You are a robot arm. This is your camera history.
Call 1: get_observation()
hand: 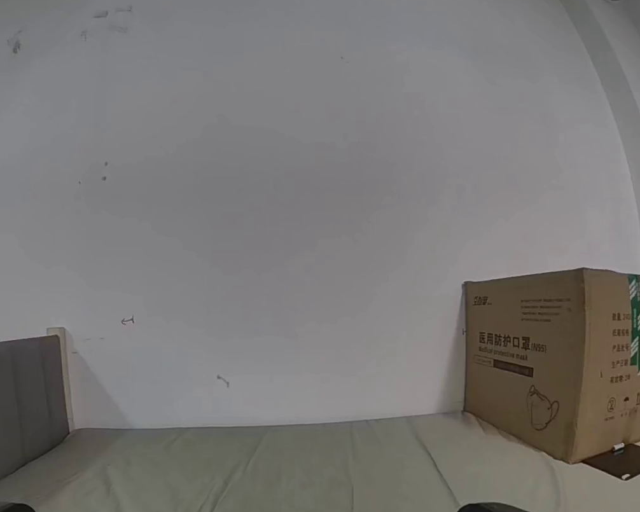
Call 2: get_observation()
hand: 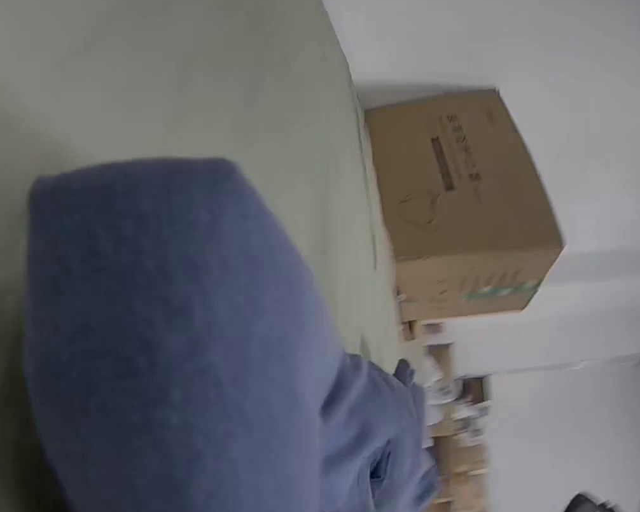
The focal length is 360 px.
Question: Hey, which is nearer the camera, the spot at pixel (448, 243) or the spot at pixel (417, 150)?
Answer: The spot at pixel (448, 243) is the nearer one.

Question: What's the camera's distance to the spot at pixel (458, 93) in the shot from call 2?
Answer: 45.2 inches.

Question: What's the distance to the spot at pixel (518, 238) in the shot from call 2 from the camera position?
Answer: Depth: 34.5 inches.

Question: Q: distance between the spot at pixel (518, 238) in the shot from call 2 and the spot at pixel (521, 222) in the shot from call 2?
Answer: approx 2.0 inches

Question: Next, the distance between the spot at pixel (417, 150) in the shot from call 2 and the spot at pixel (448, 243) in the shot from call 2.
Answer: 13.1 inches

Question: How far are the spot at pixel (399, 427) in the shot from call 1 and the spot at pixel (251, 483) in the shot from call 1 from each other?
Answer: About 23.6 inches.

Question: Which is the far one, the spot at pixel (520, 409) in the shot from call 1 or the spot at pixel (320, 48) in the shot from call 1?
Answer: I'd go with the spot at pixel (320, 48) in the shot from call 1.

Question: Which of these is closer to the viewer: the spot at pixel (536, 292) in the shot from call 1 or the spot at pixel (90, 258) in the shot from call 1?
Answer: The nearer one is the spot at pixel (536, 292) in the shot from call 1.

